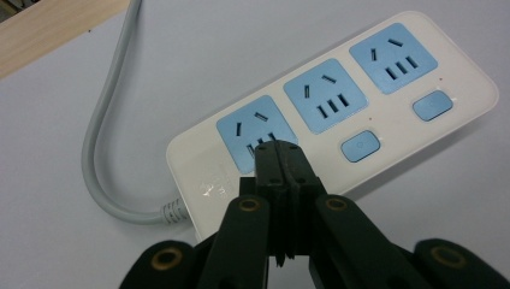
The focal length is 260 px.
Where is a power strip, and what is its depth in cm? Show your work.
Pixel: (396, 88)
Edge pixels: (186, 205), (462, 52)
Apparent size = sqrt((462 - 186)^2 + (205 - 52)^2) = 316 px
True size: about 16.4 cm
Depth = focal length * true size / apparent size = 260 * 16.4 / 316 = 13.5 cm
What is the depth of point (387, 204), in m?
0.148
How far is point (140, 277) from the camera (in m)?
0.051
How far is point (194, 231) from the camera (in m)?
0.158
